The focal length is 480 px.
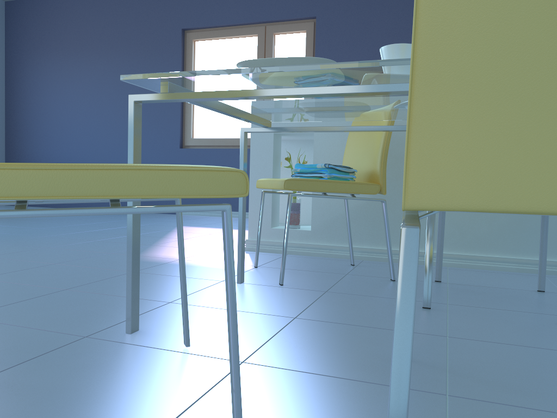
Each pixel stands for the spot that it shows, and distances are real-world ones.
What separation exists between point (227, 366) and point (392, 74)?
654 millimetres

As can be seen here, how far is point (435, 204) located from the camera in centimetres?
58

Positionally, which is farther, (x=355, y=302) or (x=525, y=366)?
(x=355, y=302)

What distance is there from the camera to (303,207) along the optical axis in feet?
9.27

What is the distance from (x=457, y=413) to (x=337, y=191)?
3.47 ft

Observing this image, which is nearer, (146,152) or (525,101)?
(525,101)

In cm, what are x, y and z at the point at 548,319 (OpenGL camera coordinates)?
(76, -31, -135)

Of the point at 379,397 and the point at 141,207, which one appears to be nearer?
the point at 141,207

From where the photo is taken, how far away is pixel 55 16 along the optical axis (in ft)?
18.6

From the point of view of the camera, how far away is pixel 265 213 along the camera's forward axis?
99.4 inches

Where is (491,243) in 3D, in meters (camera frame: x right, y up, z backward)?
(0.96, -0.15, -2.17)

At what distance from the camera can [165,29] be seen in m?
5.18

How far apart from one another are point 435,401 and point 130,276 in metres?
0.70

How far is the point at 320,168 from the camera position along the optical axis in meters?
1.82

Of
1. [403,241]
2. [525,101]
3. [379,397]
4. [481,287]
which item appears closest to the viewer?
[525,101]

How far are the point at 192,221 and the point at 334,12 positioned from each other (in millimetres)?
2375

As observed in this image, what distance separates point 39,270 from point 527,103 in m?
1.83

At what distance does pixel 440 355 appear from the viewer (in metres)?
1.04

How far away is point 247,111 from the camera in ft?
4.87

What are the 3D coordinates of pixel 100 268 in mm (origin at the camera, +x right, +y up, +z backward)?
(-722, -239, -1955)

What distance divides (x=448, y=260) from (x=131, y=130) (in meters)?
1.64

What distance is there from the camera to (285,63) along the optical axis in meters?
0.98

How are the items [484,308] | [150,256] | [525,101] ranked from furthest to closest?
[150,256] > [484,308] > [525,101]
